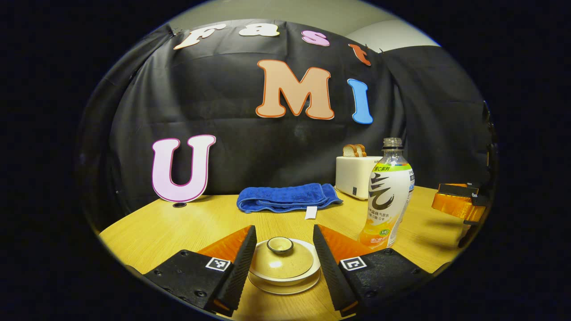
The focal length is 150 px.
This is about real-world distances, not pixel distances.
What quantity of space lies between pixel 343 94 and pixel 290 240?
809mm

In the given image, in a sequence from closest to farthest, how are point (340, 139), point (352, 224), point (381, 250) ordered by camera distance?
point (381, 250)
point (352, 224)
point (340, 139)

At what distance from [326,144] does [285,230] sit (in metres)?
0.482

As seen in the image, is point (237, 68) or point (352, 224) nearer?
point (352, 224)

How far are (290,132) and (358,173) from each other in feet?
1.080

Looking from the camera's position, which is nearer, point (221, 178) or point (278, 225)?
point (278, 225)

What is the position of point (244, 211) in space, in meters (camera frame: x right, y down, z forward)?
(-0.120, 0.170, 0.390)

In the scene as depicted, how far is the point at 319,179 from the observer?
2.104 ft

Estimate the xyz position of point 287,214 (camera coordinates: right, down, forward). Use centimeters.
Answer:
(0.9, 16.5, 36.7)

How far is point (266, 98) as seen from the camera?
0.530 meters

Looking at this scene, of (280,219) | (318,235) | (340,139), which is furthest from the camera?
(340,139)

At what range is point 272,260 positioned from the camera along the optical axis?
0.112m

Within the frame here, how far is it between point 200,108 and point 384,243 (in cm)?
72.6

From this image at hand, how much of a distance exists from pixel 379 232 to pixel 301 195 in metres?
0.322

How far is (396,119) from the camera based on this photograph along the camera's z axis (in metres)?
0.723

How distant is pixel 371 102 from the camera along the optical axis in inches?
28.33

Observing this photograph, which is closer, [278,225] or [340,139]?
[278,225]

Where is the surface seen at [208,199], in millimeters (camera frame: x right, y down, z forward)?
(-297, 168, 485)

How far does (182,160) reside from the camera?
489 mm

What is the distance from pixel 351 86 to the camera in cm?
67.2

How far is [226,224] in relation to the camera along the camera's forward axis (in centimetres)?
30.1

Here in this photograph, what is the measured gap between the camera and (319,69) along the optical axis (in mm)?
604
